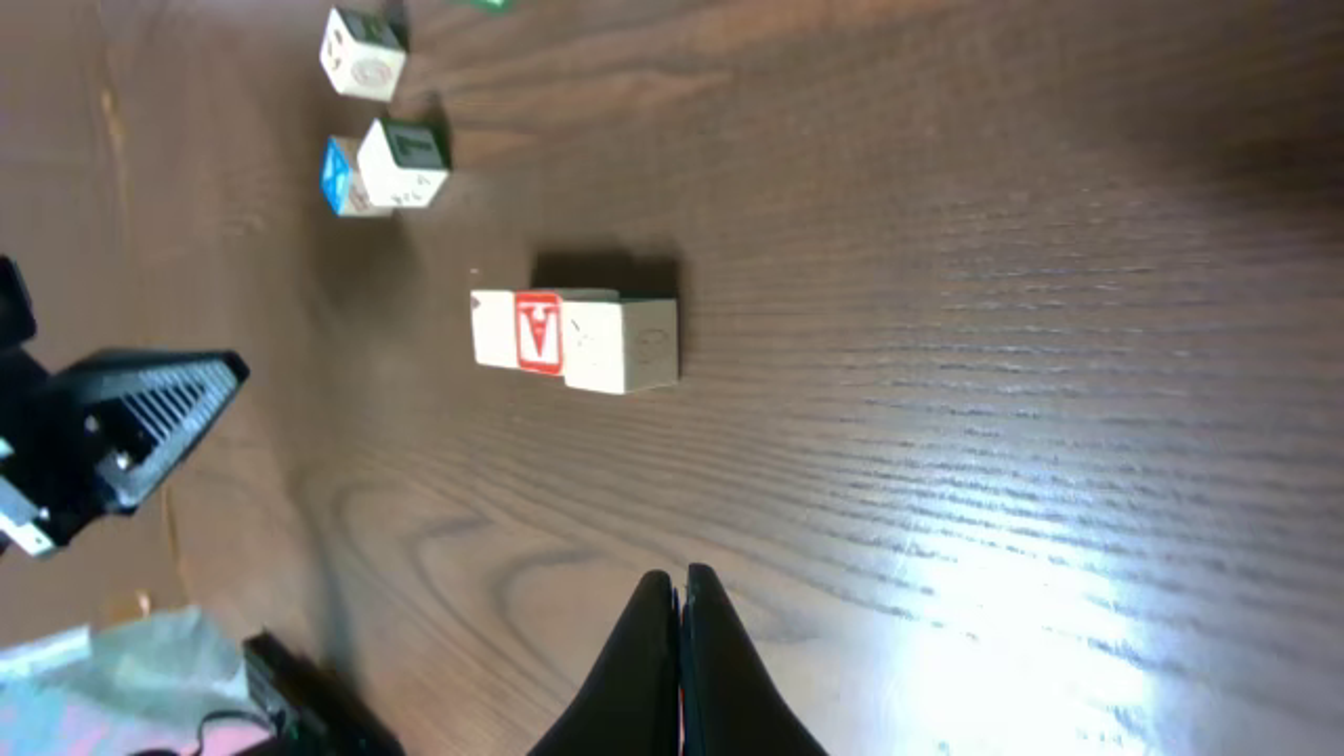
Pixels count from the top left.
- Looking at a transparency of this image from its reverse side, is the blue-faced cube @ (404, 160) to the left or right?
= right
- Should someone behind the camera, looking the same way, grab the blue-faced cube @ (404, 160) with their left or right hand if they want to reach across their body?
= right
